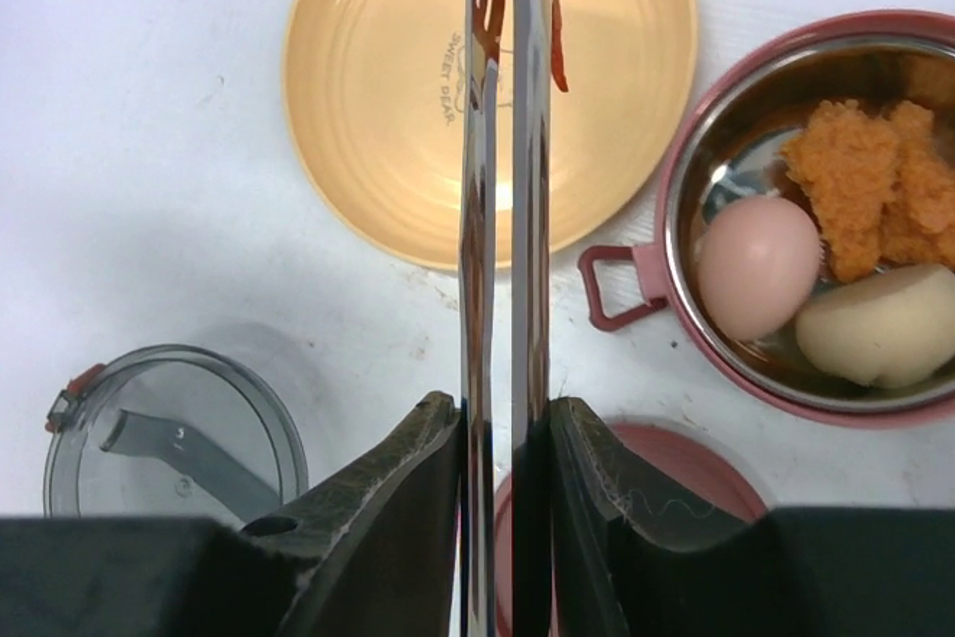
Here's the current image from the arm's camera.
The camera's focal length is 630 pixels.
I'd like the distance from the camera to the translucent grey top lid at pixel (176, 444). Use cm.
approx. 34.7 cm
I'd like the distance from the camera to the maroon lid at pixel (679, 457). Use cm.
approx. 28.8 cm
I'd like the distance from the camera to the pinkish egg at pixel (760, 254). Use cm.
approx. 24.3 cm
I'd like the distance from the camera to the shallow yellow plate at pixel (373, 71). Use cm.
approx. 32.2 cm
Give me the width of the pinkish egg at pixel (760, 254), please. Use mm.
approx. 46 mm
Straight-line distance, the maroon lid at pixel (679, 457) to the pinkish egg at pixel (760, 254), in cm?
approx. 10.1 cm
